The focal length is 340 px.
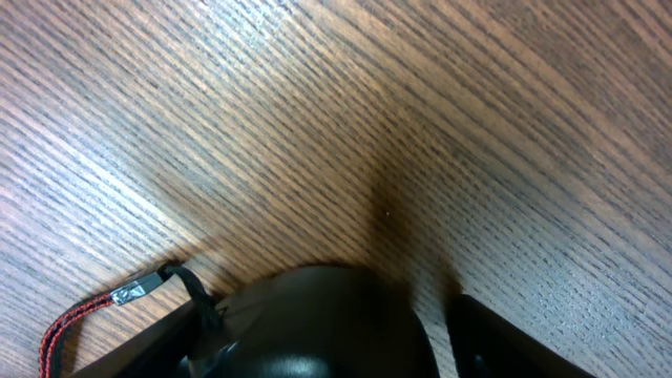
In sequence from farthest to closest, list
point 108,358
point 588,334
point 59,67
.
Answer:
point 588,334 > point 59,67 > point 108,358

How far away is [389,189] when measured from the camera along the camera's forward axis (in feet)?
0.290

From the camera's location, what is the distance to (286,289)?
3.21 inches

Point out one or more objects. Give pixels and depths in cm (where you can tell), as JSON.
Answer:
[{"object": "red-and-black braided cable", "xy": [71, 321]}, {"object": "white tag", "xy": [130, 291], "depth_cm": 9.7}]

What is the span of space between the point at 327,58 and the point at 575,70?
0.058 metres

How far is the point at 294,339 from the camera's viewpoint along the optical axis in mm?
65

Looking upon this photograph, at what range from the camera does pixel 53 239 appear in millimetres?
95

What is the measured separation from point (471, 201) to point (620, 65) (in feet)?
0.148

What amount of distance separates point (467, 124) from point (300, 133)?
1.61 inches

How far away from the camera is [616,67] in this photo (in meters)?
0.078

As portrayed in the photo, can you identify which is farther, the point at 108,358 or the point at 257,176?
the point at 257,176

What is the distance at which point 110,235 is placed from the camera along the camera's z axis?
9.4 centimetres

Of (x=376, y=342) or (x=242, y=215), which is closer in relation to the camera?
(x=376, y=342)

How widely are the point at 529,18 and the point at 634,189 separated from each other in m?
0.052

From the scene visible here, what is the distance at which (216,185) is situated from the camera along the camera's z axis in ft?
0.293

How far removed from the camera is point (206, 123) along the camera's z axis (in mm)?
84

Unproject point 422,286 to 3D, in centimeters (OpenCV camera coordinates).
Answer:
(2.5, 2.7, 9.7)

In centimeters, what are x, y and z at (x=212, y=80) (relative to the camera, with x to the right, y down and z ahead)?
(-3.0, -2.6, 8.1)
